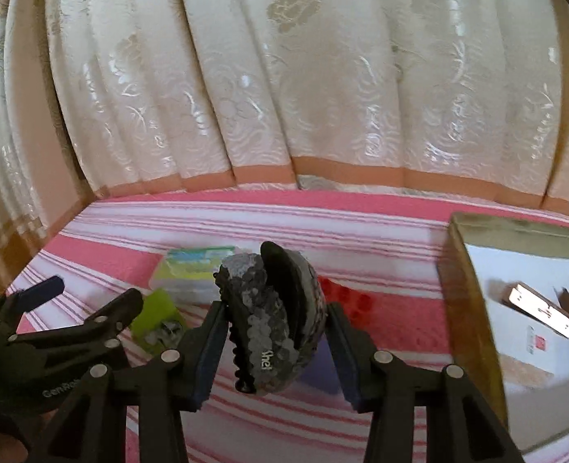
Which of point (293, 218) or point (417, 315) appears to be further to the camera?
point (293, 218)

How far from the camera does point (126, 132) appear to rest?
35.0 centimetres

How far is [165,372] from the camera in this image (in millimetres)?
63

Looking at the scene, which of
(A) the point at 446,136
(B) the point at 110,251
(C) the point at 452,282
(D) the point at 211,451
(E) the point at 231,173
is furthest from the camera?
(E) the point at 231,173

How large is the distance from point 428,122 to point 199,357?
13.02 inches

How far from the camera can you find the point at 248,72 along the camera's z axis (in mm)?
255

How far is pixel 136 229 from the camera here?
0.328 metres

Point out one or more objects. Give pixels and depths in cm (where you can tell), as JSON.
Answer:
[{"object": "clear green-labelled case", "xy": [194, 272]}, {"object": "purple block", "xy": [319, 370], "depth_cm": 14.4}, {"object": "shiny pink card", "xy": [539, 315]}, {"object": "green block", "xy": [157, 321], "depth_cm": 15.5}, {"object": "gold-rimmed box", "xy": [473, 329], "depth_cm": 11.2}, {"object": "red brick", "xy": [348, 294], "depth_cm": 17.2}]

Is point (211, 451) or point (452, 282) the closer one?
point (211, 451)

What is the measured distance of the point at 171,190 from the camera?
415 millimetres

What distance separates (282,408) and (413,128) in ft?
1.065

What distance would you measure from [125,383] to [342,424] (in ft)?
0.399

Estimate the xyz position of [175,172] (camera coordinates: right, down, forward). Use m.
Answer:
(-0.183, -0.101, 0.392)

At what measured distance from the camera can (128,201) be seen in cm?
42.1

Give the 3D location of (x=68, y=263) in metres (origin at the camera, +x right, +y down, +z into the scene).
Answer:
(-0.330, 0.046, 0.279)

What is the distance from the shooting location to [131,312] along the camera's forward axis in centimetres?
13.1

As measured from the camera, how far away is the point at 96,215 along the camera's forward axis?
400 millimetres
